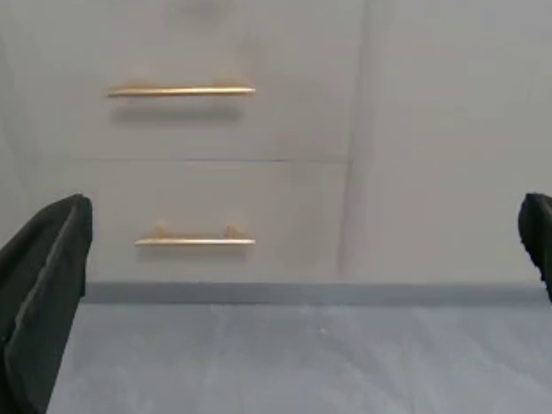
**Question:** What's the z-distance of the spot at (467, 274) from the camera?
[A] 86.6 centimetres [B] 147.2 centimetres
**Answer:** [A]

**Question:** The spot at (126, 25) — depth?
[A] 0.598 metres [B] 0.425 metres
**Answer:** [A]

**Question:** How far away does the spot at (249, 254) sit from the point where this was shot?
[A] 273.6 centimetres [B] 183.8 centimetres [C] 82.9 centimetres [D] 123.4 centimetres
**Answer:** [C]

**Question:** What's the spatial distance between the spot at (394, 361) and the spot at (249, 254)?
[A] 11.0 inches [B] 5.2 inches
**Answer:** [A]

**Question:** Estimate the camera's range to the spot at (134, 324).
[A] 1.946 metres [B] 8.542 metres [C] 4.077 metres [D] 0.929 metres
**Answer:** [D]

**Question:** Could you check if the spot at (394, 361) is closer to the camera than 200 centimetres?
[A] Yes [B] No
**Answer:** [A]

